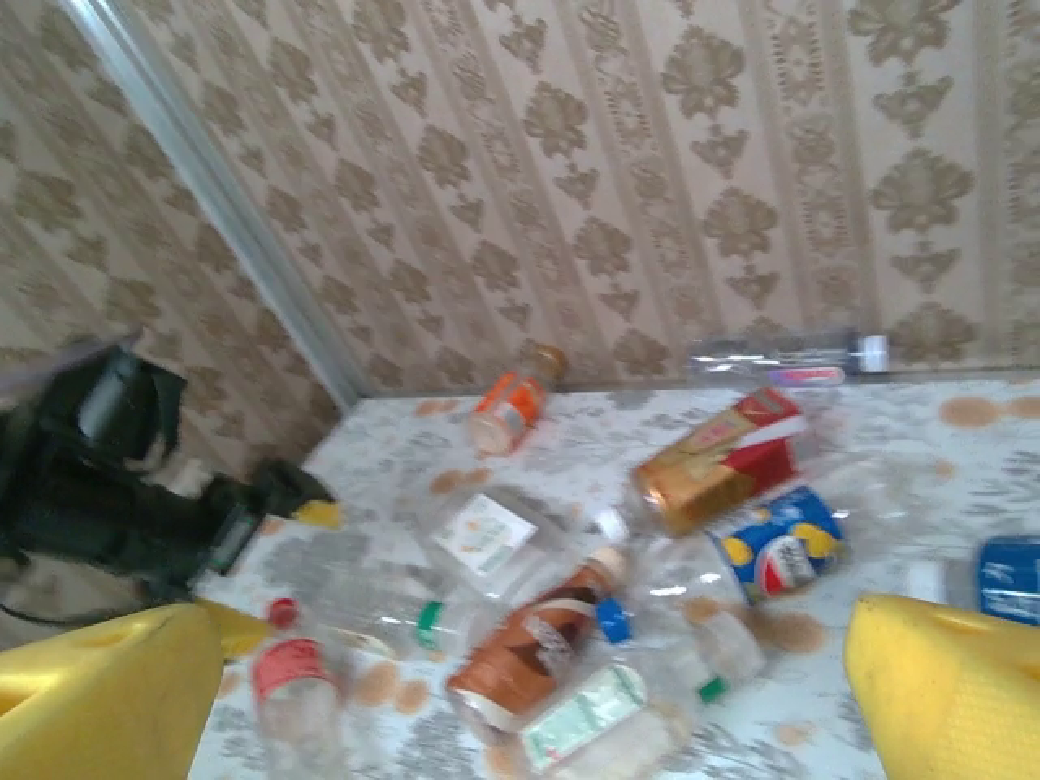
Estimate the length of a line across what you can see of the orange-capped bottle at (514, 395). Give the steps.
Real span ≈ 6.0 cm
Edges: (497, 381), (538, 415)
Apparent span = sqrt((538 - 497)^2 + (415 - 381)^2) = 53 px
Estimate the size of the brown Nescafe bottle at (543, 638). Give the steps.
Real span ≈ 16.7 cm
Edges: (464, 721), (623, 556)
Apparent span = sqrt((623 - 464)^2 + (721 - 556)^2) = 229 px
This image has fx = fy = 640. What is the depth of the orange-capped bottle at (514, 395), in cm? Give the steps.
Distance = focal length * real span / apparent span = 640 * 6.0 / 53 = 72.5 cm
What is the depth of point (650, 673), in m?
0.392
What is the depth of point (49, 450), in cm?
34.7
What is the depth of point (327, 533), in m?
0.728
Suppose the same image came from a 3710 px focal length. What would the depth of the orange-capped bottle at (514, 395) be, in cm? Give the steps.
Distance = focal length * real span / apparent span = 3710 * 6.0 / 53 = 420.0 cm
